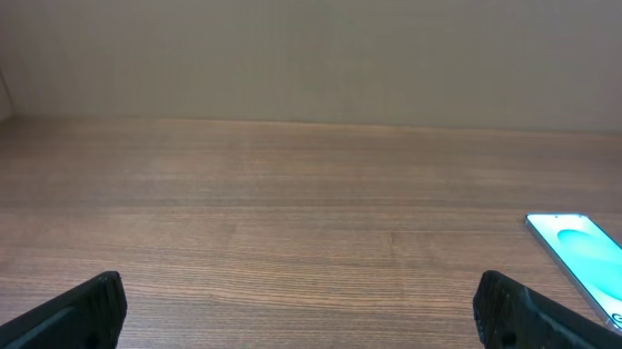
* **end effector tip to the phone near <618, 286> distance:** 36.0 cm.
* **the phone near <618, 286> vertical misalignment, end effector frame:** Down by 16.2 cm.
